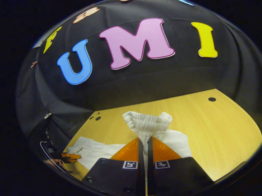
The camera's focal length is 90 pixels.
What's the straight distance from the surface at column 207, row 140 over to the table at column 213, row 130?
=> 64mm
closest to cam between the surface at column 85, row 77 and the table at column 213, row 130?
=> The table at column 213, row 130
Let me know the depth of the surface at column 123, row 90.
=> 598mm
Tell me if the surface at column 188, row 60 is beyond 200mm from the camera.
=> Yes
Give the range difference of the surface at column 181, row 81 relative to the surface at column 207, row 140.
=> 301mm
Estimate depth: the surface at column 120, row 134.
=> 430mm
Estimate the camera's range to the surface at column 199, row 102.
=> 430mm
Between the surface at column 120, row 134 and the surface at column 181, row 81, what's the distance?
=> 525mm
